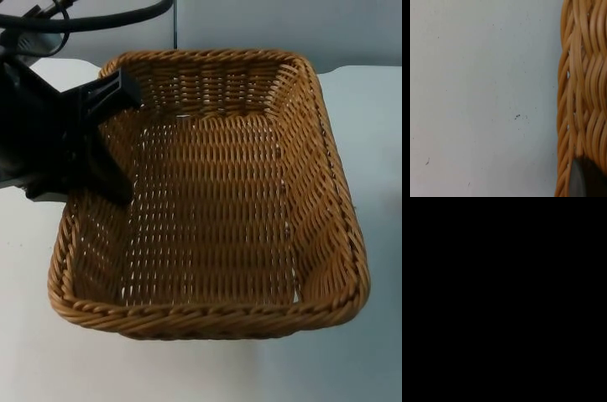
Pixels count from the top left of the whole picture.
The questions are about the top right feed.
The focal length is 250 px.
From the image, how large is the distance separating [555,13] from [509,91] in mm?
105

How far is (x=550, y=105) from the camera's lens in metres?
0.29

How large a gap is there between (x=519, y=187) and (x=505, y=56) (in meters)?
0.14

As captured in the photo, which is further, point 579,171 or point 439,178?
point 439,178

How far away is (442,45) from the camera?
8.12 inches

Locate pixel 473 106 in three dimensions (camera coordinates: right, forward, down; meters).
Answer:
(-0.032, 0.228, 0.008)

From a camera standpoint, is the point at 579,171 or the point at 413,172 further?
the point at 413,172

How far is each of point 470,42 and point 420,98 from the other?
2.60 inches

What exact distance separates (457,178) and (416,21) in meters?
0.14

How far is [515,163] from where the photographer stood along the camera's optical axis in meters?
0.27

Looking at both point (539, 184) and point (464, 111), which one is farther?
point (539, 184)

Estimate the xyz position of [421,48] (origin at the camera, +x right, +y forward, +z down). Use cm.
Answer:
(-6.7, 19.6, -3.8)

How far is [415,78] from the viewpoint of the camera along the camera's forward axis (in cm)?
19.4

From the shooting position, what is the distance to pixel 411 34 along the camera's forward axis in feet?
0.62

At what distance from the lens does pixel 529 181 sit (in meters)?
0.28

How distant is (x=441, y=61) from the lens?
0.21 metres

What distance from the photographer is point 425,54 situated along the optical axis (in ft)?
0.65
